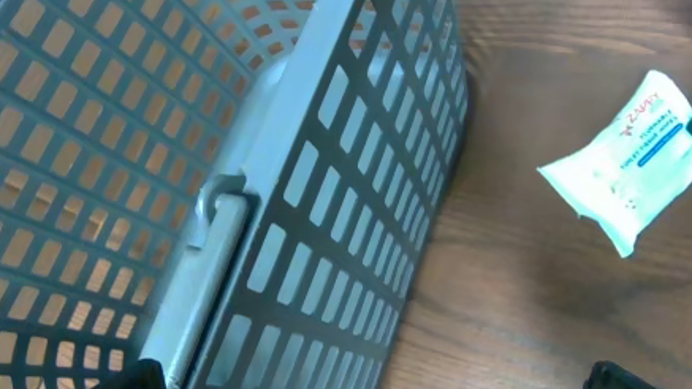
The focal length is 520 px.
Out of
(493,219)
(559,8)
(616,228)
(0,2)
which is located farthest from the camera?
(559,8)

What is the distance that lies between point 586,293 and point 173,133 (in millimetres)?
364

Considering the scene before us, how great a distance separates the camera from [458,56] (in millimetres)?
370

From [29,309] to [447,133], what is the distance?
12.95 inches

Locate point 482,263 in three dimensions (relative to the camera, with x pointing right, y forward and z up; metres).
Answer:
(0.109, 0.405, -0.055)

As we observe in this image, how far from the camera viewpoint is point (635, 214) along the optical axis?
1.160ft

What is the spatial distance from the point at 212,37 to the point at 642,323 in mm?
423

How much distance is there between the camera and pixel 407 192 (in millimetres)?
327

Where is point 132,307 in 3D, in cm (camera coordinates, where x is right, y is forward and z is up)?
(-18.1, 44.1, -9.6)

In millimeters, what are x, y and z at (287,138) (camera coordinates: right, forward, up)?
(-18, 161, 17)

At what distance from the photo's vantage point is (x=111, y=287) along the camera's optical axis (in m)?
0.424

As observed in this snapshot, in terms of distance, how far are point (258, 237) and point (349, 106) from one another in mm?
84

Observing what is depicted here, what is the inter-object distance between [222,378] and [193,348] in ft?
0.105

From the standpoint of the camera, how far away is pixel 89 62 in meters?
0.390

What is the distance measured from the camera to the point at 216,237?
0.145m

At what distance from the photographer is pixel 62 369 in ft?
1.274

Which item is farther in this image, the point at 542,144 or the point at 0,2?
the point at 542,144

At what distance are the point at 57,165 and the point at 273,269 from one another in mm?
269

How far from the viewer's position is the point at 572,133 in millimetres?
416

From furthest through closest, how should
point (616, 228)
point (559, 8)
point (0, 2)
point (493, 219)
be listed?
point (559, 8) > point (493, 219) > point (616, 228) > point (0, 2)

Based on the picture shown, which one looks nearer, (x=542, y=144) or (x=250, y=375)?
(x=250, y=375)

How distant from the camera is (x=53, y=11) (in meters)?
0.359

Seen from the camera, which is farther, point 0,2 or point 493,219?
point 493,219
